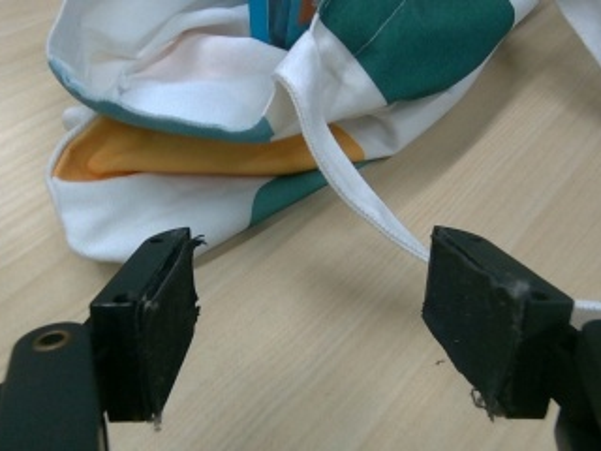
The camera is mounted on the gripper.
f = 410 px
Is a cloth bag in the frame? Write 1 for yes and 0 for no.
1
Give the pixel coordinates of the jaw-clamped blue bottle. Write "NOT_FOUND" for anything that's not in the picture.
NOT_FOUND
